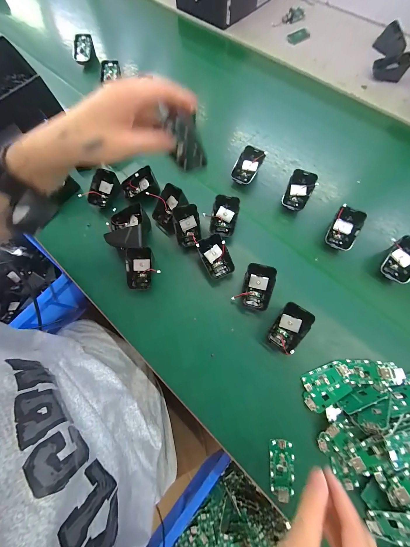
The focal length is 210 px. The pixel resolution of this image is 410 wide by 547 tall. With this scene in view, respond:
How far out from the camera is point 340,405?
0.282 m

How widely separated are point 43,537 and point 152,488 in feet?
0.810

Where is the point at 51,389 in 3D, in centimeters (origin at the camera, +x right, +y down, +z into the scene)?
(-16.6, 12.5, 22.7)

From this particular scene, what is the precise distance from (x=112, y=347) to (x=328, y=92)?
0.764 m

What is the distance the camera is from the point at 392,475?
24.9cm

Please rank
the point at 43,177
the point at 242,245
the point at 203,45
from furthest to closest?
the point at 203,45
the point at 242,245
the point at 43,177

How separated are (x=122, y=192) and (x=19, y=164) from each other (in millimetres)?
191

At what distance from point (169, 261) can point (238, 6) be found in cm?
74.7

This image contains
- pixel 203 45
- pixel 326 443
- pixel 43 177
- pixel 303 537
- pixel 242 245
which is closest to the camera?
pixel 303 537

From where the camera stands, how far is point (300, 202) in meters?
0.388

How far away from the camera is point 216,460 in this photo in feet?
1.607

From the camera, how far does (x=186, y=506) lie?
463 millimetres

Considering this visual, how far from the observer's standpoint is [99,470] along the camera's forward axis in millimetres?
220

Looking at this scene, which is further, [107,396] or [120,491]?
[107,396]

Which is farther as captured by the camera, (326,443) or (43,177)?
(326,443)

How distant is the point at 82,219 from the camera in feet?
1.338

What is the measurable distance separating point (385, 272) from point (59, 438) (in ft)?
1.579

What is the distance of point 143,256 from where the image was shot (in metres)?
0.350

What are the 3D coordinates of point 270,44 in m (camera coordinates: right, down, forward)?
(0.176, -0.614, 0.565)

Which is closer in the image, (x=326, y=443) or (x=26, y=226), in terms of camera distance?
(x=26, y=226)

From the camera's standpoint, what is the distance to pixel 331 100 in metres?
0.507

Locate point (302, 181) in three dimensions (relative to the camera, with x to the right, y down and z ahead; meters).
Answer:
(0.178, -0.167, 0.383)

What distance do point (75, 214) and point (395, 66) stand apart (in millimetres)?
764
